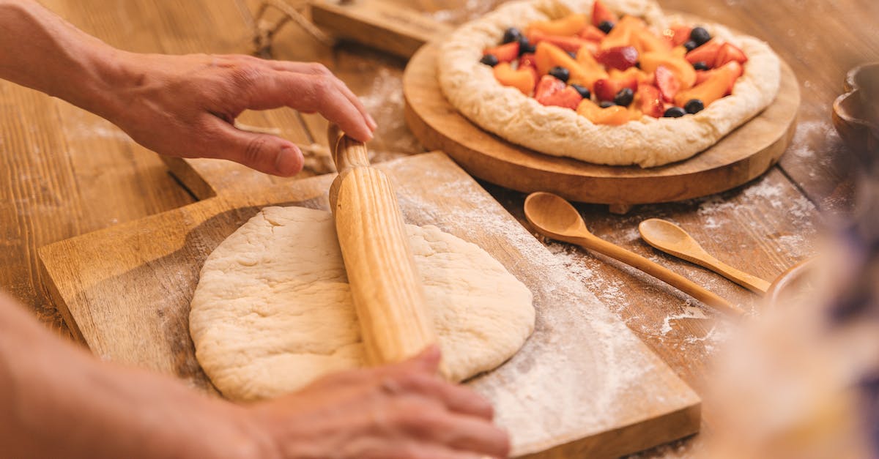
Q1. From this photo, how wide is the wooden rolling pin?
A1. 47 millimeters.

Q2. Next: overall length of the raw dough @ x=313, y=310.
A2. 242 millimeters.

